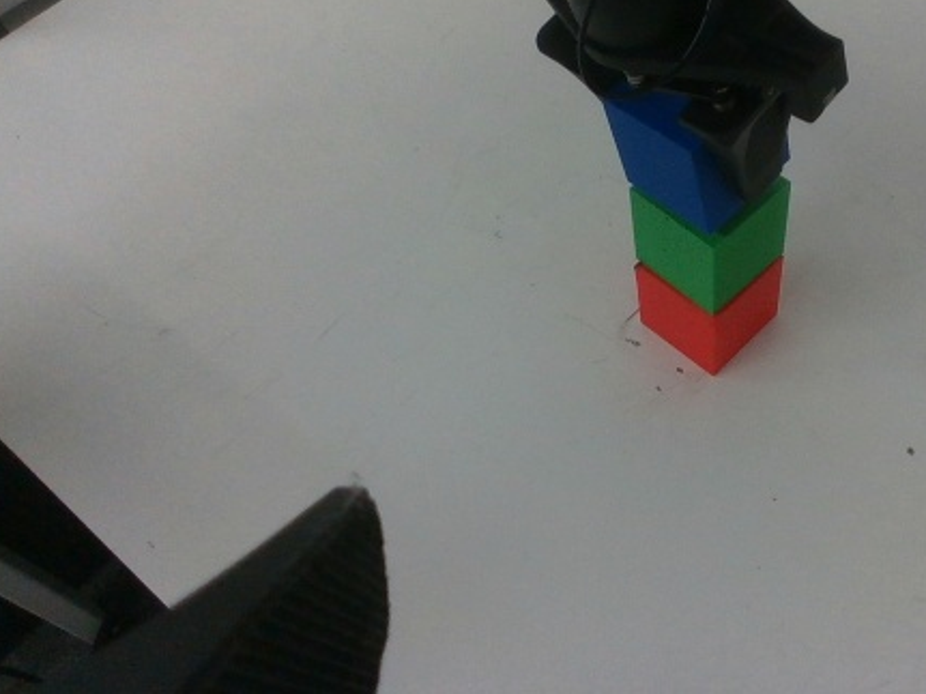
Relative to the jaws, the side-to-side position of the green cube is 27 millimeters right.
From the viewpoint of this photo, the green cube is 415 millimeters away.
